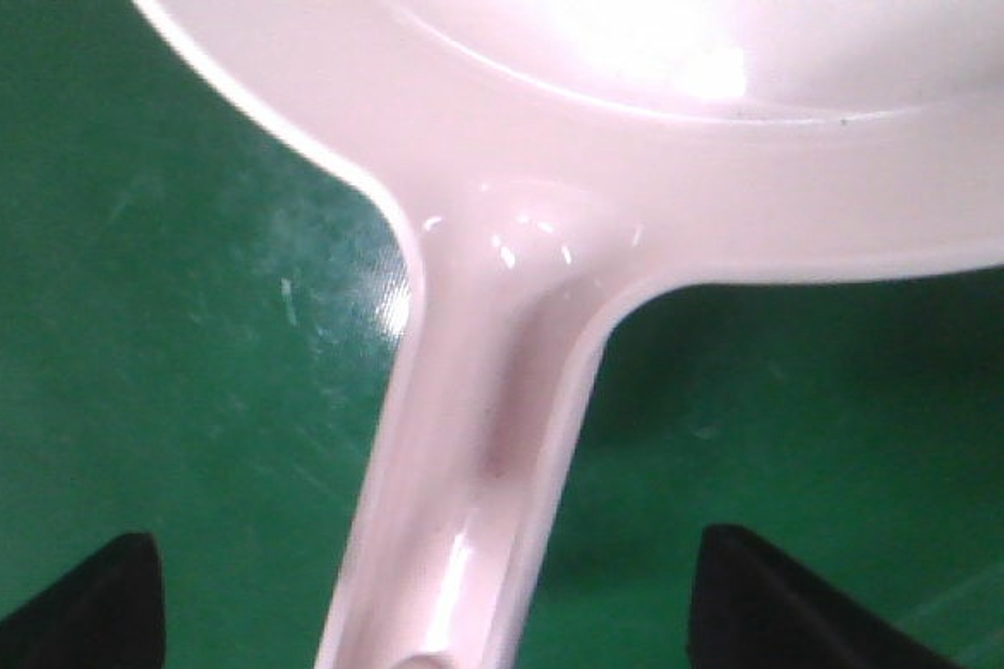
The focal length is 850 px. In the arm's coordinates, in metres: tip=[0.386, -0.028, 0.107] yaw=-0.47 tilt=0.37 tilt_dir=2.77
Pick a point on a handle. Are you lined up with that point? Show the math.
Handle: at (491, 385)
Spot straight below the gripper: (454, 548)
Error right in the image ≈ 0.002 m
Error up in the image ≈ 0.025 m
Image right, in the arm's axes = (cos(yaw), sin(yaw)) = (cos(-0.47), sin(-0.47)) = (0.892, -0.453)
Image up, in the arm's axes = (-sin(yaw), cos(yaw)) = (0.453, 0.892)
Move = error right * image right + error up * image up = 0.002 * (0.892, -0.453) + 0.025 * (0.453, 0.892) = (0.013, 0.021) m
Target = tip + move = (0.386, -0.028) + (0.013, 0.021) = (0.399, -0.007) m
Length of the move = sqrt(0.013^2 + 0.021^2) = 0.025 m
Lined up (within 0.02 m)? 0.025 >= 0.02, so no
